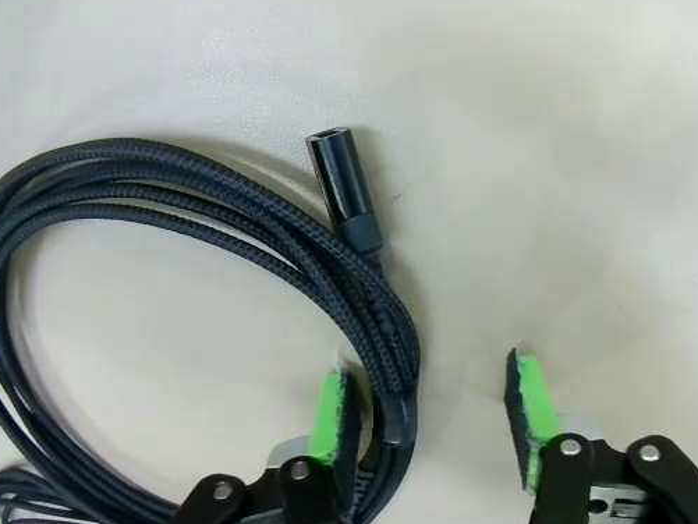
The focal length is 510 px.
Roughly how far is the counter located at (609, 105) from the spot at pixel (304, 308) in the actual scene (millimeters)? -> 104
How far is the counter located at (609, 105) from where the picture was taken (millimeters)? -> 120
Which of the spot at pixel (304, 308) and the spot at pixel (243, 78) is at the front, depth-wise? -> spot at pixel (243, 78)
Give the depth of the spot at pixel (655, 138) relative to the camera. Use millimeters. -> 121
